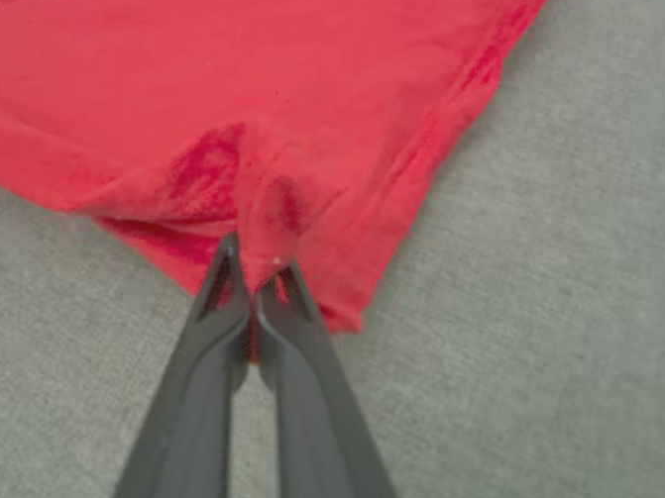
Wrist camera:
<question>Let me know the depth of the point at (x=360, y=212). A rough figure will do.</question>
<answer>Roughly 0.18 m</answer>
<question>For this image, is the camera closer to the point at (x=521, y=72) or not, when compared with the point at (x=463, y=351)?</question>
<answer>No</answer>
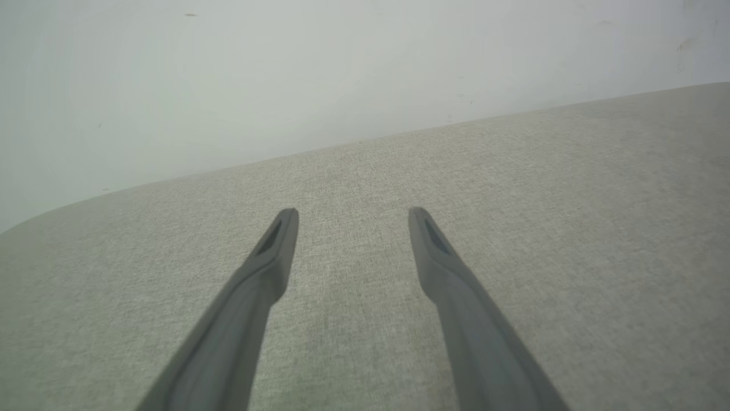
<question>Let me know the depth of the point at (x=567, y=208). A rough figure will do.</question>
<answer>Roughly 0.18 m</answer>
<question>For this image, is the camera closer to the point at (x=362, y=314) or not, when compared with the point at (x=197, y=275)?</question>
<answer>Yes</answer>
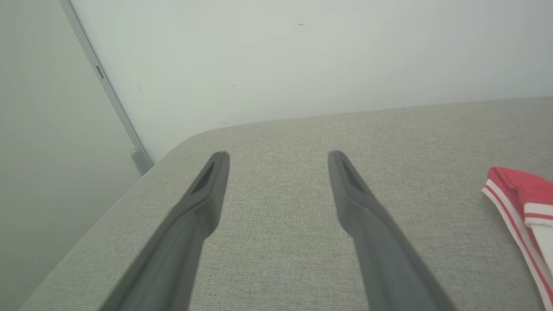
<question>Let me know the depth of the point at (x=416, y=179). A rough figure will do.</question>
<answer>Roughly 0.27 m</answer>
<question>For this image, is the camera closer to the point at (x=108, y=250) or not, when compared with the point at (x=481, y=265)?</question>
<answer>No</answer>
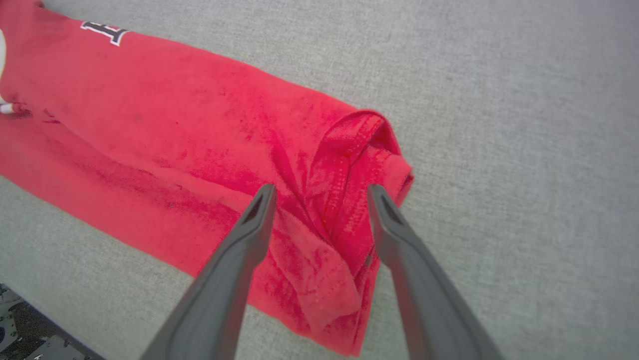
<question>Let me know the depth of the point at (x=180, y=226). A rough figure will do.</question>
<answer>Roughly 0.15 m</answer>
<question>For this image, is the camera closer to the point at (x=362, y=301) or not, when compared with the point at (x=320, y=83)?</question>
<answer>Yes</answer>
